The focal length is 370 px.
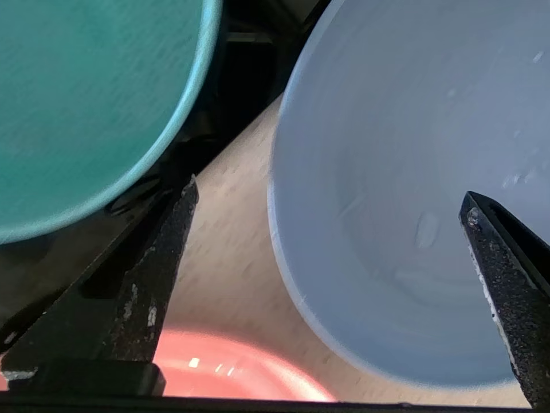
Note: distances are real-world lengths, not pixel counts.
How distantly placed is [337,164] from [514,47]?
8.1 cm

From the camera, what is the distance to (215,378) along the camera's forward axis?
17.2 centimetres

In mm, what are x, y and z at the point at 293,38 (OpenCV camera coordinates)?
(7, -59, 131)

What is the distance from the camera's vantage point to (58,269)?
0.147 meters

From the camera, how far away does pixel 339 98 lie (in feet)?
0.446

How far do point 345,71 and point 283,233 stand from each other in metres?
0.064

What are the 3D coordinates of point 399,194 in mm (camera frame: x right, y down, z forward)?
(52, -5, 151)

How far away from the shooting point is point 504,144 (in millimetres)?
152

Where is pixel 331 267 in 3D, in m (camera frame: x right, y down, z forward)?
(0.023, 0.025, 0.152)

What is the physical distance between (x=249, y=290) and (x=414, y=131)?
9.3cm

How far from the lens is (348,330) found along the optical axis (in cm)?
15.8

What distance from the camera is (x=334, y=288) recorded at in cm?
15.4

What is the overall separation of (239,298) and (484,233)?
99 mm

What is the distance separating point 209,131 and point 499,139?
119 mm

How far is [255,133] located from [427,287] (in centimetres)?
10.5

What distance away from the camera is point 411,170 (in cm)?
14.9

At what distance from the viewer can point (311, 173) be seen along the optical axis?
14.2 cm

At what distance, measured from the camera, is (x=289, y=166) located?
13.9cm
